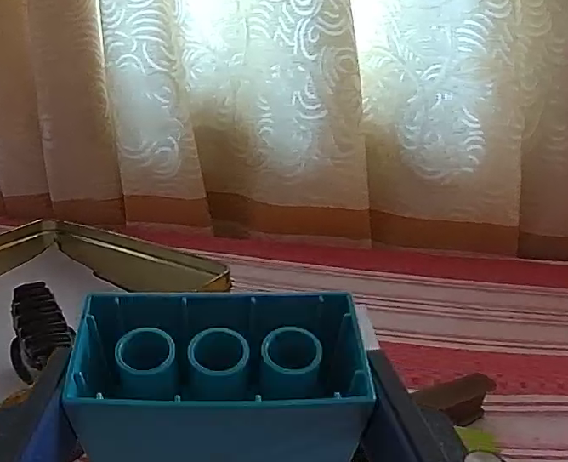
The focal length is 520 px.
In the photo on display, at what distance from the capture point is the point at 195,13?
0.496m

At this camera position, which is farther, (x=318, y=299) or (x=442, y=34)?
(x=442, y=34)

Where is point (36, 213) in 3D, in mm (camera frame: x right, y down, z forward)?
(-286, -19, 558)

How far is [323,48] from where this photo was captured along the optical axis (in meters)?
0.438

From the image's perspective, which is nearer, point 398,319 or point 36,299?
point 36,299

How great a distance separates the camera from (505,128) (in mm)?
445

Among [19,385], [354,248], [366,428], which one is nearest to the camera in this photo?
[366,428]

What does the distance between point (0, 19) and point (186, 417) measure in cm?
53.9

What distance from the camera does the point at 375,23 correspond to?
0.451 m

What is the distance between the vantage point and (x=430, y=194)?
1.600 feet

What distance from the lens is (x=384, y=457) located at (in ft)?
0.298

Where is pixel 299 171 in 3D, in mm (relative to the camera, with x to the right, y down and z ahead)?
(15, -56, 493)

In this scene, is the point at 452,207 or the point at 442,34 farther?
the point at 452,207

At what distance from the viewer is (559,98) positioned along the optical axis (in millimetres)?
440

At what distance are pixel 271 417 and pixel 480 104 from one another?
41.5 centimetres

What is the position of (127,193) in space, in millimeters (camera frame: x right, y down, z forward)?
(-162, -39, 528)

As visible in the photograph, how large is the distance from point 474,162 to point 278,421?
41.8 cm

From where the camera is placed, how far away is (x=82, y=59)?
474 mm

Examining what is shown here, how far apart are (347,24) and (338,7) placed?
0.057ft

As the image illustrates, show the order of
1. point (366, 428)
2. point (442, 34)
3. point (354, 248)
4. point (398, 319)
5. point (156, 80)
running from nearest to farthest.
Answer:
1. point (366, 428)
2. point (398, 319)
3. point (442, 34)
4. point (156, 80)
5. point (354, 248)

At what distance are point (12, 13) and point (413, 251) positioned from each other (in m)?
0.487

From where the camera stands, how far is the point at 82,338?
0.105 m

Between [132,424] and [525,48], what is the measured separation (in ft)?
1.596
